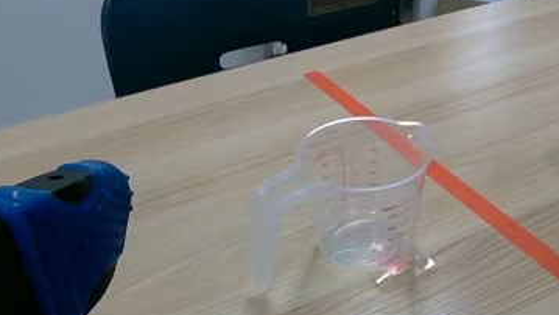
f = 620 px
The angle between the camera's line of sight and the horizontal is 32°.
